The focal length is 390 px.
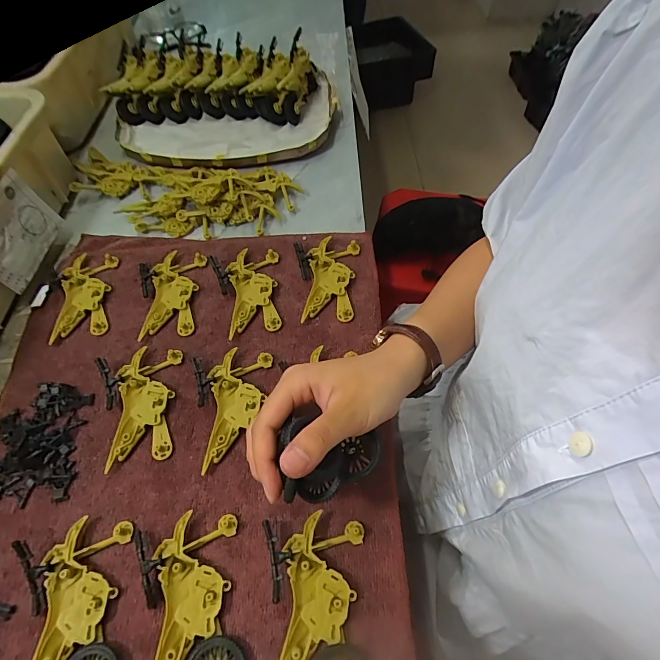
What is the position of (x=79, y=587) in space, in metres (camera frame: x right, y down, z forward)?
(-0.169, 0.174, 0.263)

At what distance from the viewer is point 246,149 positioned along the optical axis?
0.495 meters

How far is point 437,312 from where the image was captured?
30.2 centimetres

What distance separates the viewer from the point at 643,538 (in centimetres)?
15.6

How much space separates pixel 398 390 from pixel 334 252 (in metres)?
0.208

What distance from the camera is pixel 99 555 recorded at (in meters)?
0.280

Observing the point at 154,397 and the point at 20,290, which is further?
the point at 20,290

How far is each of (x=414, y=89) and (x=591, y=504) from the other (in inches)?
78.38

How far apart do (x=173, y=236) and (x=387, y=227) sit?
50.1 centimetres

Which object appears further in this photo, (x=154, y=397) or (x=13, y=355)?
(x=13, y=355)

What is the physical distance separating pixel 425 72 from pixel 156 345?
1.933 m

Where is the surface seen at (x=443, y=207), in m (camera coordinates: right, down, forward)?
(0.237, -0.254, 0.812)

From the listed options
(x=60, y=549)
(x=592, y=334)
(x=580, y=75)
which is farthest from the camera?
(x=60, y=549)

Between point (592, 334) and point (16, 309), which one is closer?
point (592, 334)

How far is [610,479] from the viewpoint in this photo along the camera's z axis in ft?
0.556

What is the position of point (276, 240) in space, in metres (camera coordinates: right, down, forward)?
(-0.060, -0.102, 0.443)

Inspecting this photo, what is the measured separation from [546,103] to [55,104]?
2.062m

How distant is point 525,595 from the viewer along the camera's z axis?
0.227 metres

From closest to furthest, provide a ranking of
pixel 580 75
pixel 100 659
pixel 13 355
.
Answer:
pixel 580 75 → pixel 100 659 → pixel 13 355

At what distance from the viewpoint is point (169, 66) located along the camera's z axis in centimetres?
54.2

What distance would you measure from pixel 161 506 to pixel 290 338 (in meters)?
0.171

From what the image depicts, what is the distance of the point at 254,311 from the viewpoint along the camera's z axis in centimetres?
38.2

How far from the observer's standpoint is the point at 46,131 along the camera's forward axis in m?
0.435
